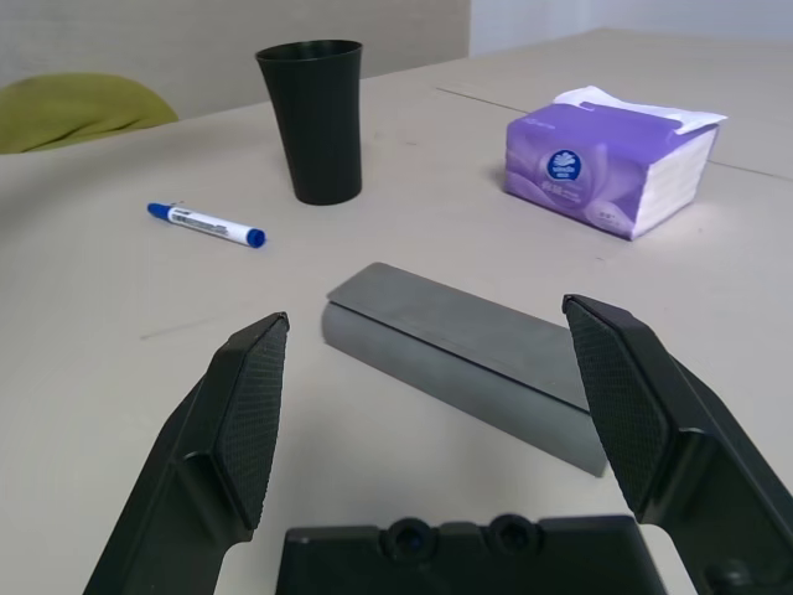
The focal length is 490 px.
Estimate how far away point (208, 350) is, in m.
0.28
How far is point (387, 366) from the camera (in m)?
0.25
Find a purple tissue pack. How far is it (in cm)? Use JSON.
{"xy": [613, 169], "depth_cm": 32.7}
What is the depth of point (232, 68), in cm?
103.6
